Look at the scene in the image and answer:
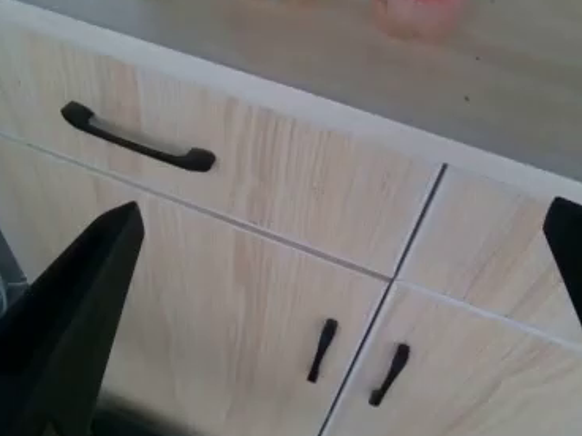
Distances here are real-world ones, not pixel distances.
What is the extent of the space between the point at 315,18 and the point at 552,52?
16.6 cm

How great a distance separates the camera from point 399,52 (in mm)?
338

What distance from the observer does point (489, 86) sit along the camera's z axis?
0.324 metres

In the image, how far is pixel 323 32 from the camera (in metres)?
0.343

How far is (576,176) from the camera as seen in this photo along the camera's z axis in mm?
285

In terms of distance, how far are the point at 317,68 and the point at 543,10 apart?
200mm

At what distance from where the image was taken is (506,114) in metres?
0.311

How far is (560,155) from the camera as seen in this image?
29.3 centimetres

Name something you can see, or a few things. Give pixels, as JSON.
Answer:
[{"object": "black handle", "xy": [135, 146]}]

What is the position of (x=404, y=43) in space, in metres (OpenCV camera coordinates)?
(0.076, -0.116, 0.344)

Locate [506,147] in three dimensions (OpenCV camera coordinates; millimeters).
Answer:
(125, -40, 293)

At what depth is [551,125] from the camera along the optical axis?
30.8 centimetres

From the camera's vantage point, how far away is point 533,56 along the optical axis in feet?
1.146

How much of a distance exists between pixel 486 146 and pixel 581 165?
56 mm
